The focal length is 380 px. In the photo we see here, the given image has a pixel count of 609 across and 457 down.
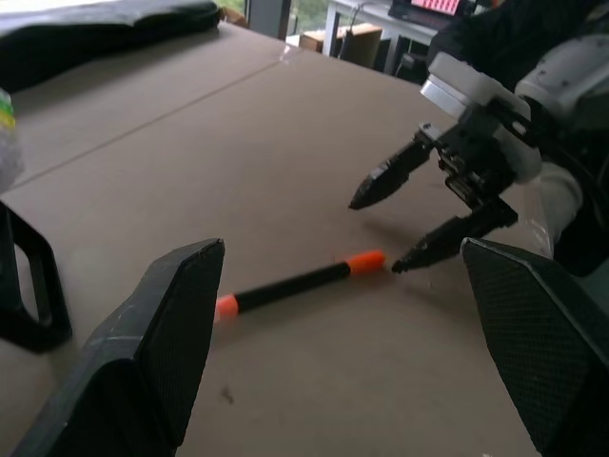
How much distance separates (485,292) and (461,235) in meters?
0.160

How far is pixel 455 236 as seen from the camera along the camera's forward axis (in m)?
0.239

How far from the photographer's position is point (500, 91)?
22.7 centimetres

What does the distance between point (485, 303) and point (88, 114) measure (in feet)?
1.299

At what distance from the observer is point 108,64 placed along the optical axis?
0.472 metres

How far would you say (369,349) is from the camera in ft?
0.688

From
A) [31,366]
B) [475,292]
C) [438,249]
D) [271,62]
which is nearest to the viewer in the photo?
[475,292]

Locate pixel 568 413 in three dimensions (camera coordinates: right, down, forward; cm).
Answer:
(4.4, 3.1, 6.2)

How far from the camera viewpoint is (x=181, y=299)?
7.1 cm

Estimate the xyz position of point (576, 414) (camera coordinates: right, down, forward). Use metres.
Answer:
(0.044, 0.030, 0.060)

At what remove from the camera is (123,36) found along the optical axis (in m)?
0.506

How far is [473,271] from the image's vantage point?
0.316ft

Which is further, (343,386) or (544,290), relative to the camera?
(343,386)

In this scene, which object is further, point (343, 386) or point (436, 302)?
point (436, 302)

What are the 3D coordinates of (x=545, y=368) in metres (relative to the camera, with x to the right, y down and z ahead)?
(0.044, 0.025, 0.067)

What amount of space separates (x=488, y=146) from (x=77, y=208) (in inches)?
10.98

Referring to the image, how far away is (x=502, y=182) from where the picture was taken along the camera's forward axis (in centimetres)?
24.1

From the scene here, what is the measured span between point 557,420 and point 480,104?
0.210 meters

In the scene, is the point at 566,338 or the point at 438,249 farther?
the point at 438,249

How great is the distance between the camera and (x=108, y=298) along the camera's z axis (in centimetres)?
20.7

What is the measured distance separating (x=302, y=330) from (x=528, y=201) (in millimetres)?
295

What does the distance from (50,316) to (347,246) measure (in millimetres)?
183

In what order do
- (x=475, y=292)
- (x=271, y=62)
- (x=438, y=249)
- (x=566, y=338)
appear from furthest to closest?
(x=271, y=62)
(x=438, y=249)
(x=475, y=292)
(x=566, y=338)
